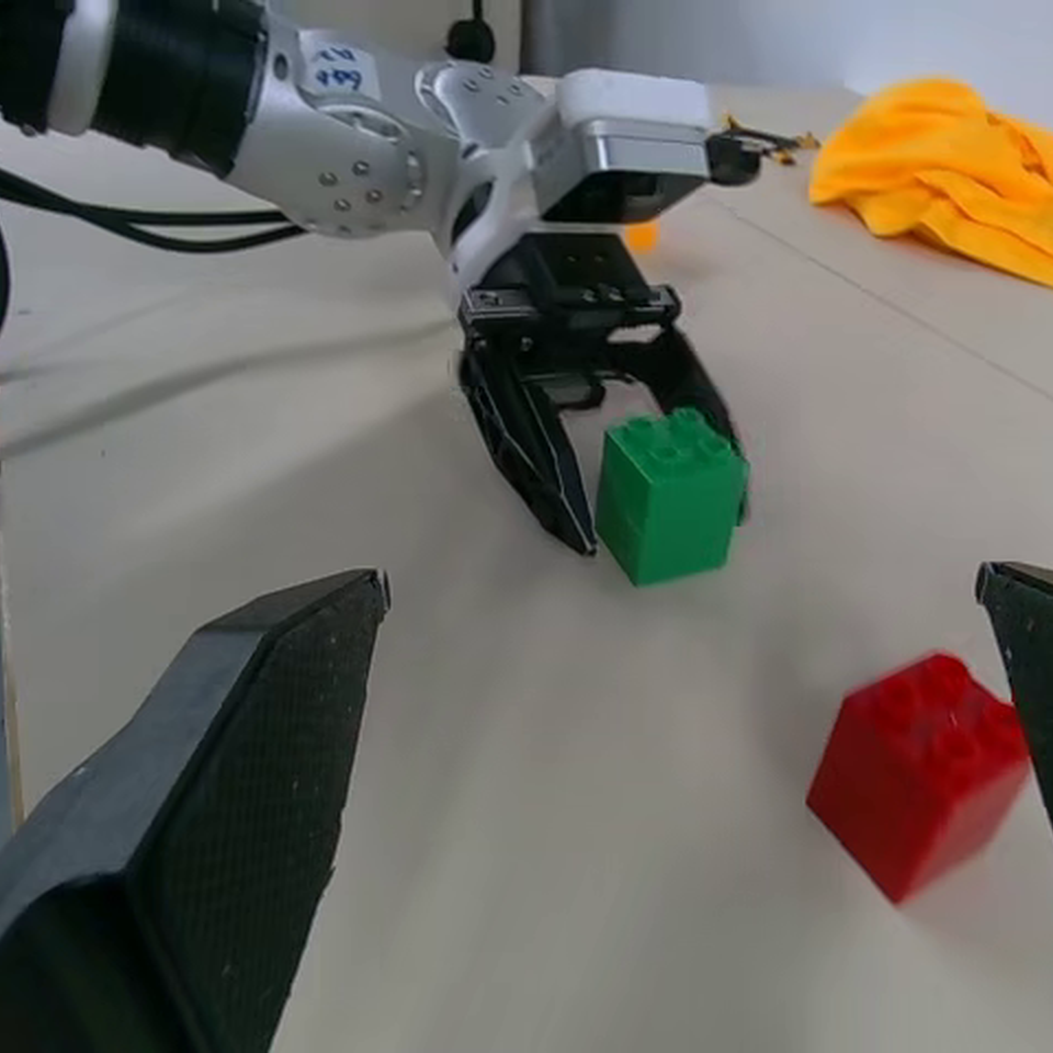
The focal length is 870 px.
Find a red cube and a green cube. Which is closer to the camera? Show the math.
Red cube: pixel (920, 773), depth ≈ 17.3 cm
Green cube: pixel (672, 472), depth ≈ 24.3 cm
Compare the depths: 17.3 < 24.3
Closer: red cube
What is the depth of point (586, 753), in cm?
21.2
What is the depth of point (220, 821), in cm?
6.2
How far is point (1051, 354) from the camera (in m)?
0.451
